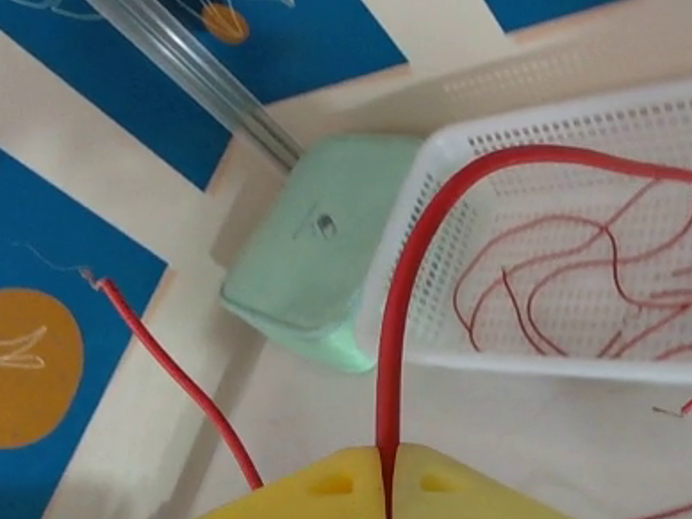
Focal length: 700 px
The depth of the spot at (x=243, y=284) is 0.823 m.
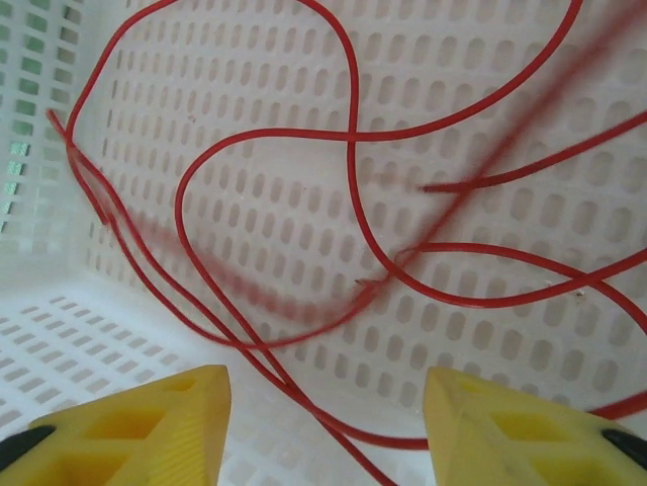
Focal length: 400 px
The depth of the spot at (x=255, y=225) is 0.177 m.
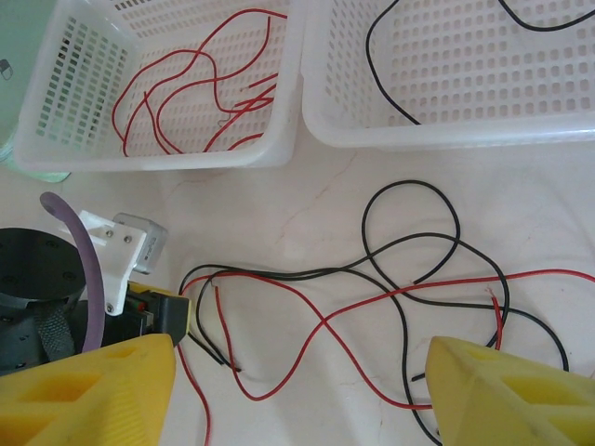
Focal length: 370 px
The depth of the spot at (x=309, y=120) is 0.270 m.
